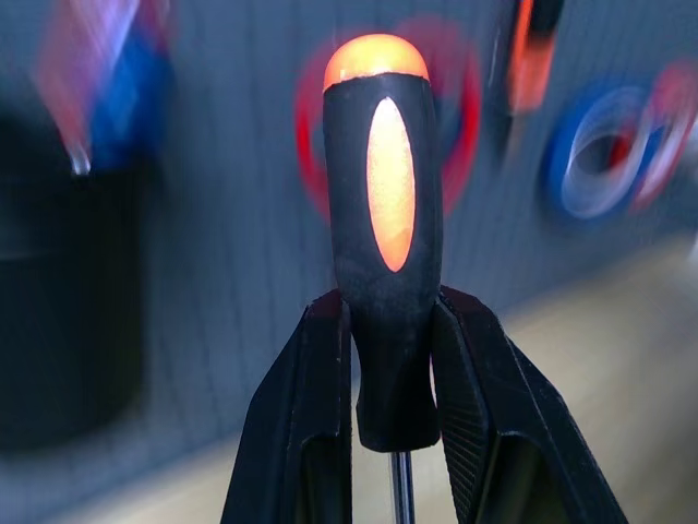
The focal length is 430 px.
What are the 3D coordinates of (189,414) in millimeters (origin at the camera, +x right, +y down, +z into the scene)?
(-125, 117, 335)

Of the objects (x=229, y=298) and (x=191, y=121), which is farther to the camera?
(x=229, y=298)

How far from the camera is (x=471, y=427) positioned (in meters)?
0.07

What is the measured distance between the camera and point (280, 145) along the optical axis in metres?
0.27

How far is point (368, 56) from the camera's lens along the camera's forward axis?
0.285 ft

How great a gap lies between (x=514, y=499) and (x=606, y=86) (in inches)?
17.08

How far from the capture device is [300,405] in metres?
0.06

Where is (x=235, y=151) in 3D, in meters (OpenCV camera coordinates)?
(-0.067, -0.068, 0.254)

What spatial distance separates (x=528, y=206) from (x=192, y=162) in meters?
0.32

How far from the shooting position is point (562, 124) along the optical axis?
0.38m

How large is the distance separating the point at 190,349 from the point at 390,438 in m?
0.24

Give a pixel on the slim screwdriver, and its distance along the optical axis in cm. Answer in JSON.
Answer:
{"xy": [387, 218], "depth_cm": 8.7}

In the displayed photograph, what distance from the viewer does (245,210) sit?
0.28m

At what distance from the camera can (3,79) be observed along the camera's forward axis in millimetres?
183

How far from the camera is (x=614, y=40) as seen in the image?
36.6 centimetres

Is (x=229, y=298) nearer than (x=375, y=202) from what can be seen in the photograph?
No

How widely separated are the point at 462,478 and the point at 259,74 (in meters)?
0.23

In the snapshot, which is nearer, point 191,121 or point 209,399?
point 191,121
